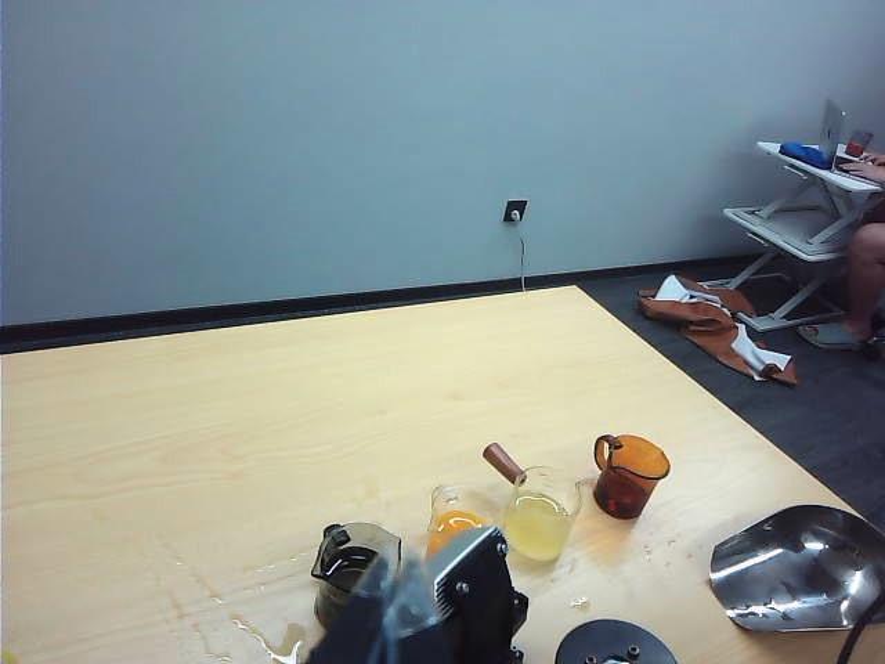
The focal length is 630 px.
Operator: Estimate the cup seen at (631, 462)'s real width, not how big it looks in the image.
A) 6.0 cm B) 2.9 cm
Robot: A
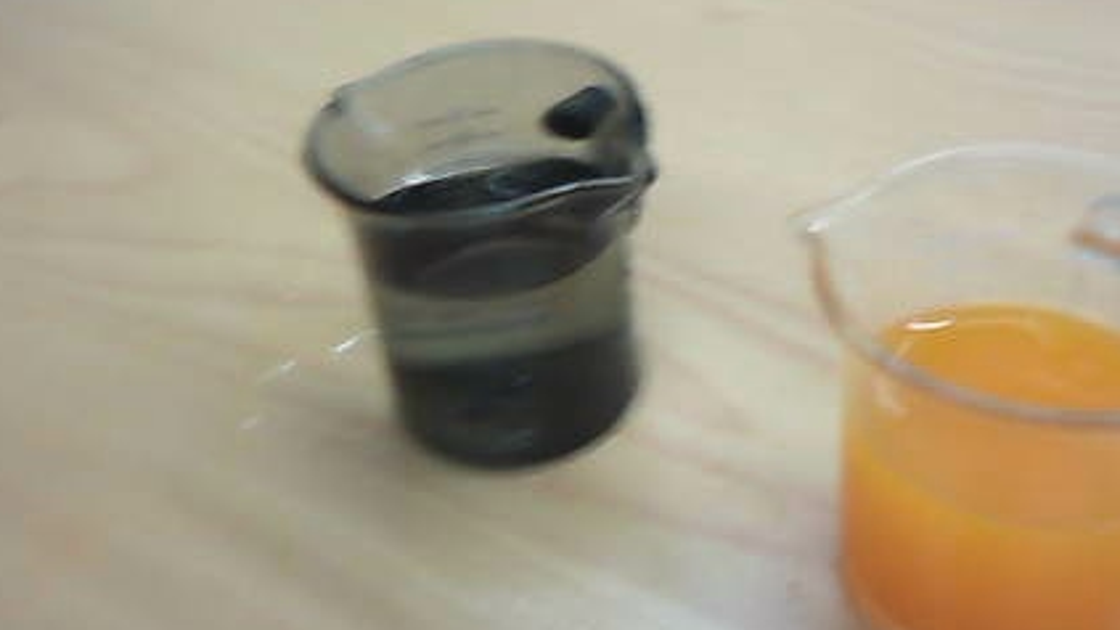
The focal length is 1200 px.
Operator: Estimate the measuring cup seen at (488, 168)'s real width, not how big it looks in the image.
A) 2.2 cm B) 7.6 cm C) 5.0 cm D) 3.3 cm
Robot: C
